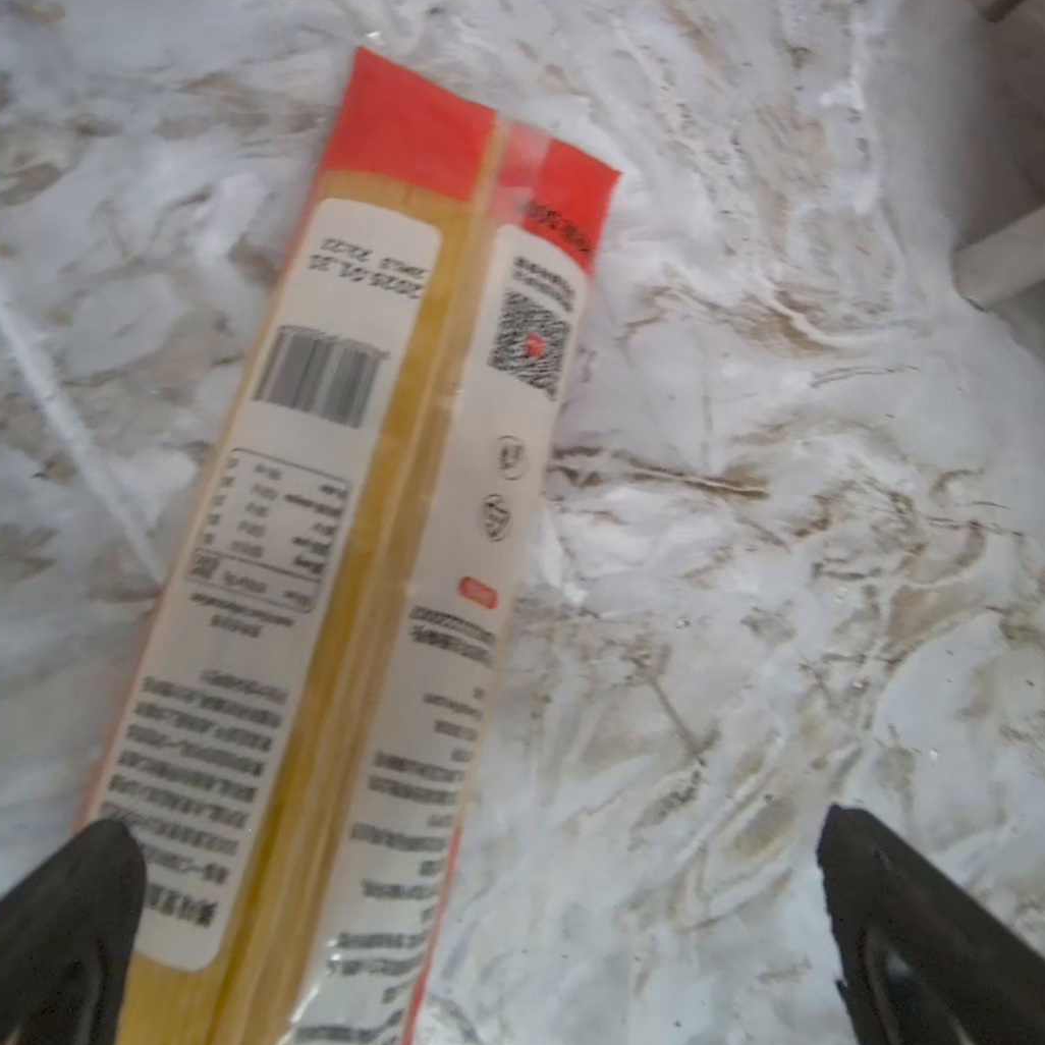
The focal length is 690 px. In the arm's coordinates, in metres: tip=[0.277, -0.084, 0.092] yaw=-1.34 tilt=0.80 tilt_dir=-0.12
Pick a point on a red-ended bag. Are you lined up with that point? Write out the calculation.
Red-ended bag: pixel (367, 460)
Where the gripper would land if lowered vertically: (395, 804)
Error right in the image ~ -0.007 m
Error up in the image ~ 0.070 m
Image right, in the arm's axes = (cos(yaw), sin(yaw)) = (cos(-1.34), sin(-1.34)) = (0.229, -0.973)
Image up, in the arm's axes = (-sin(yaw), cos(yaw)) = (0.973, 0.229)
Move = error right * image right + error up * image up = -0.007 * (0.229, -0.973) + 0.070 * (0.973, 0.229) = (0.067, 0.023) m
New position = tip + move = (0.277, -0.084) + (0.067, 0.023) = (0.344, -0.061) m
Length of the move = sqrt(0.067**2 + 0.023**2) = 0.071 m
Lined up (within 0.02 m)? 0.071 >= 0.02, so no
